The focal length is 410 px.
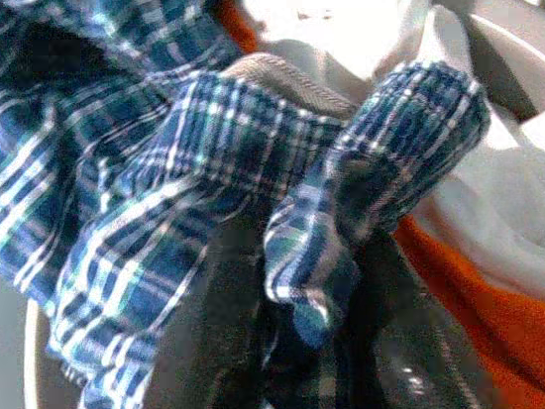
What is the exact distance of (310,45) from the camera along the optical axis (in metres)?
0.13

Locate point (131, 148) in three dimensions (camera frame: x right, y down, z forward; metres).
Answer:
(-0.040, -0.016, 0.113)

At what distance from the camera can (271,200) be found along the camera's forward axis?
9.4 cm

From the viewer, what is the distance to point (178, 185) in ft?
0.30

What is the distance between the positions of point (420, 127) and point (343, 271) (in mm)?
32

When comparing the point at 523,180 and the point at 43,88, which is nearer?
the point at 43,88

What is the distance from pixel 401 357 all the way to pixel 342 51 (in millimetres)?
103

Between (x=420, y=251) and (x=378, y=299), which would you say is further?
(x=420, y=251)

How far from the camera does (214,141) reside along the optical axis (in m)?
0.09

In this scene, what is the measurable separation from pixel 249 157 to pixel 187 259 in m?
0.03

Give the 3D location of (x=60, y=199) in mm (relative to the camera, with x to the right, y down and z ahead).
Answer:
(-59, -1, 110)

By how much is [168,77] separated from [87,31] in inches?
0.93

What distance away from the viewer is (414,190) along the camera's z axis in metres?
0.08

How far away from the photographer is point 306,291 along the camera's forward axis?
0.197 feet

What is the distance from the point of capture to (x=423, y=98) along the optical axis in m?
0.07

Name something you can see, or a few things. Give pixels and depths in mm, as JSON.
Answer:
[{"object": "plaid shirt", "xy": [380, 135], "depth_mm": 74}]

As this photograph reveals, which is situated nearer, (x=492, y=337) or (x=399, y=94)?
(x=399, y=94)

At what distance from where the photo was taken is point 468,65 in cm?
14.3
